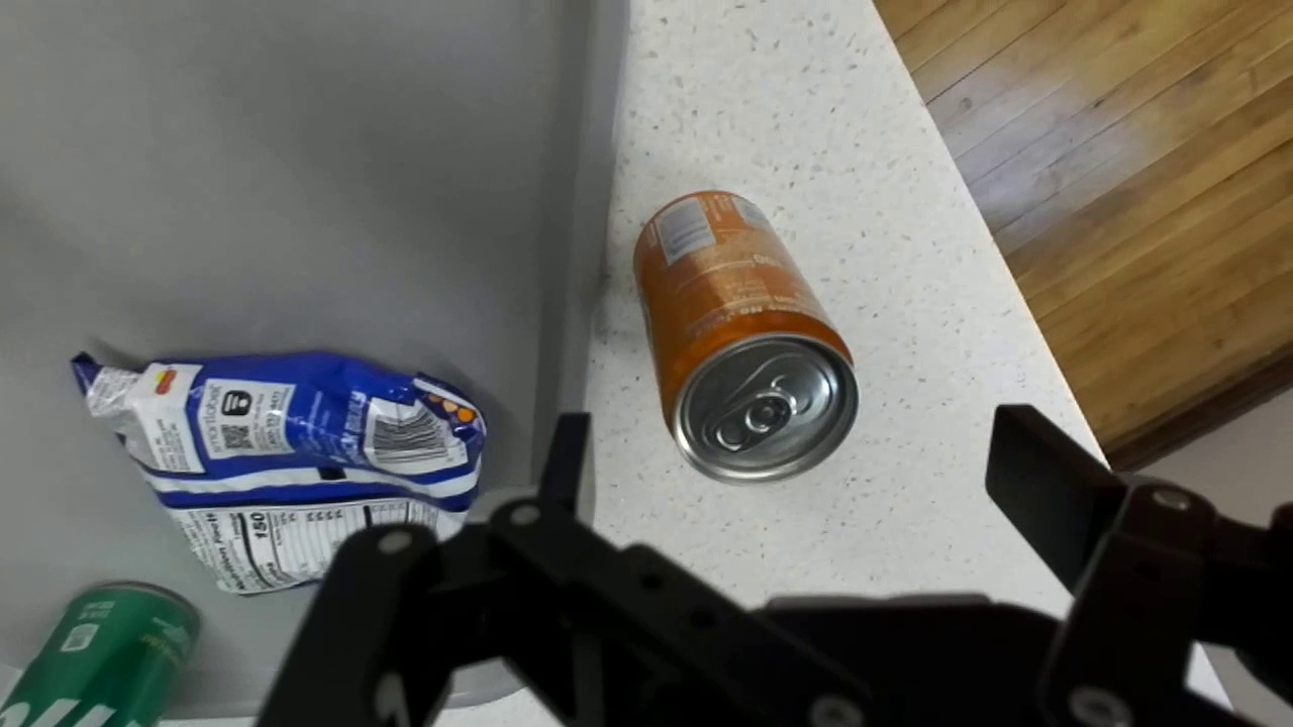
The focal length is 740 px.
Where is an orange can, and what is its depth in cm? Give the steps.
Position in the image: (754, 332)
Edge pixels: (652, 353), (825, 319)
Apparent span = sqrt((825 - 652)^2 + (353 - 319)^2) = 176 px
True span: about 5.1 cm
Depth = focal length * true span / apparent span = 740 * 5.1 / 176 = 21.4 cm
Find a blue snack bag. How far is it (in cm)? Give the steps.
Position in the image: (324, 425)
Edge pixels: (144, 474), (479, 472)
Apparent span = sqrt((479 - 144)^2 + (474 - 472)^2) = 335 px
True span: about 12.4 cm
Depth = focal length * true span / apparent span = 740 * 12.4 / 335 = 27.4 cm
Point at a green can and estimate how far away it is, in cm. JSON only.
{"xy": [107, 651], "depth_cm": 31.6}
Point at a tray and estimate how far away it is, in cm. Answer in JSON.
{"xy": [303, 201], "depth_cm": 25.6}
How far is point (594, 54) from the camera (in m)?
0.239
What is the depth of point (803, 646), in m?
0.080
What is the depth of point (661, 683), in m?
0.083
